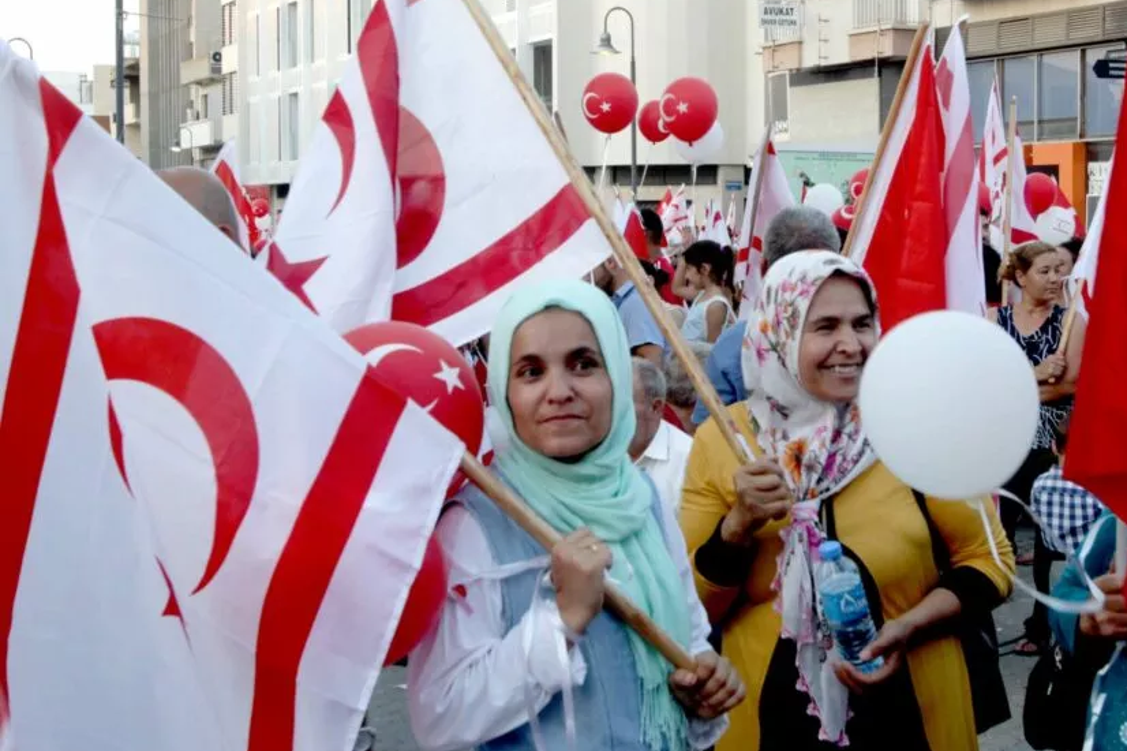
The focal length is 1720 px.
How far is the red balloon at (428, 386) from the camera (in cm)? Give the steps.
Edges: (344, 336), (482, 449)
Real span: about 33.8 cm
Apparent span = sqrt((482 - 344)^2 + (449 - 336)^2) = 178 px
Distance from the camera = focal length * real span / apparent span = 1720 * 33.8 / 178 = 326.6 cm
